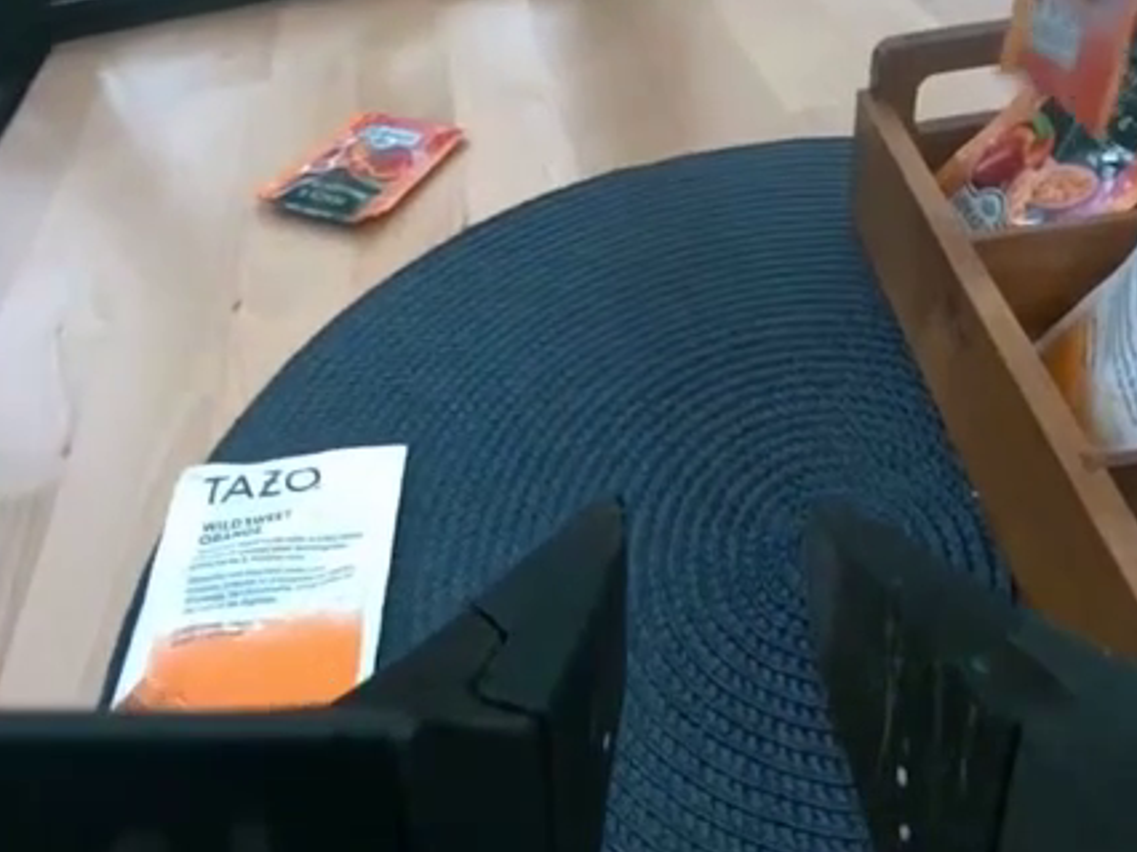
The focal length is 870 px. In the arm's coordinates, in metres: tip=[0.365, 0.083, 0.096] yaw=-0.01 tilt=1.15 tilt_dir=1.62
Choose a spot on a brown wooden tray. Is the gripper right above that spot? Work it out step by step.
Brown wooden tray: at (1079, 500)
Spot straight below the gripper: (761, 834)
Gap right in the picture ≈ 0.072 m
Gap up in the picture ≈ 0.048 m
Picture right, in the arm's axes = (cos(yaw), sin(yaw)) = (cos(-0.01), sin(-0.01)) = (1.000, -0.010)
Picture up, in the arm's axes = (-sin(yaw), cos(yaw)) = (0.010, 1.000)
Move = gap right · picture right + gap up · picture up = 0.072 · (1.000, -0.010) + 0.048 · (0.010, 1.000) = (0.072, 0.047) m
New position = tip + move = (0.365, 0.083) + (0.072, 0.047) = (0.437, 0.130) m
Length of the move = √(0.072² + 0.047²) = 0.086 m
Lined up (within 0.02 m)? 0.086 ≥ 0.02, so no
